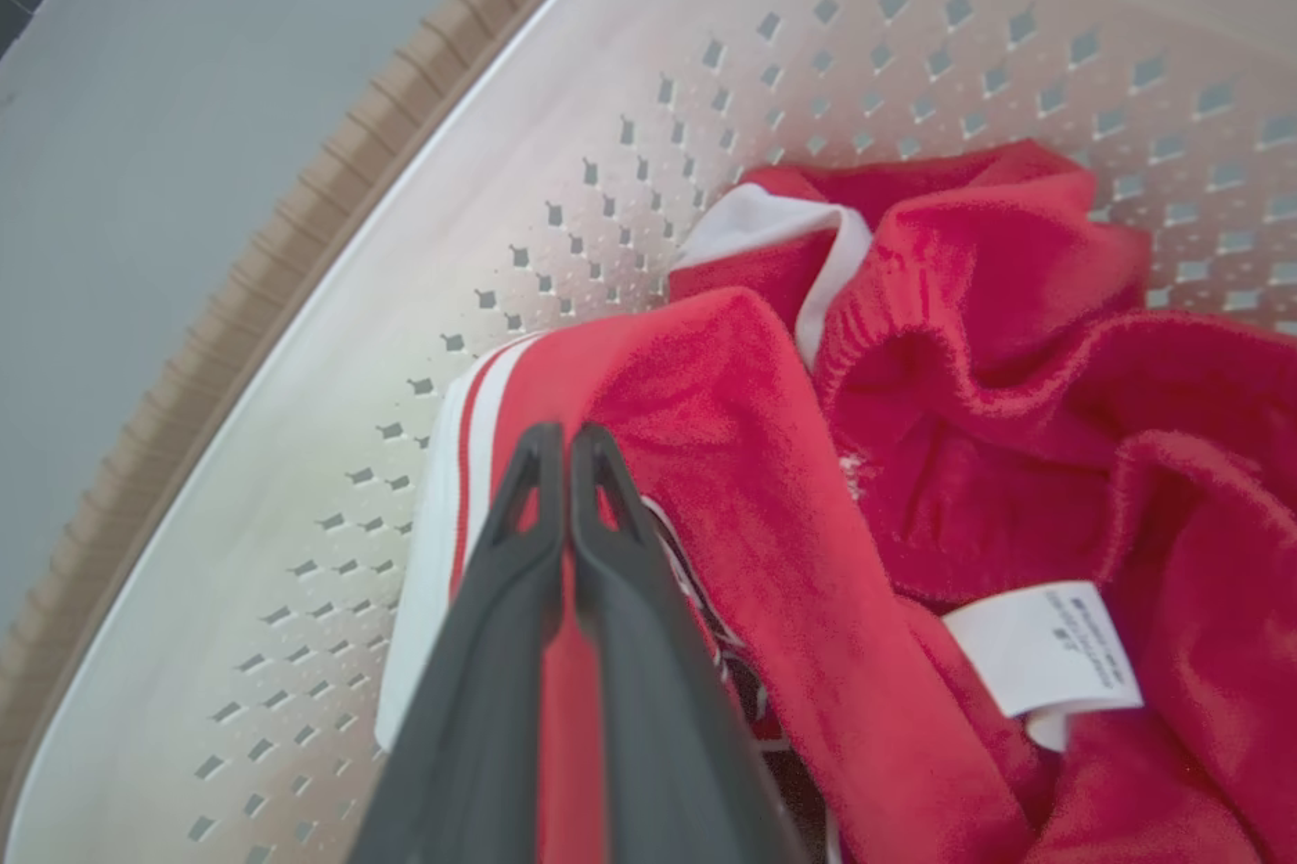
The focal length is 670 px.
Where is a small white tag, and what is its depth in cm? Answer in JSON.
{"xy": [1033, 633], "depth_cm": 14.6}
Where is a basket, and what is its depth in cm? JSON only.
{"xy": [713, 21], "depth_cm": 15.1}
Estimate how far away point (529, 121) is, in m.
0.138
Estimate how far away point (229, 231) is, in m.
0.333
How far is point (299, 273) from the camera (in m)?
0.118
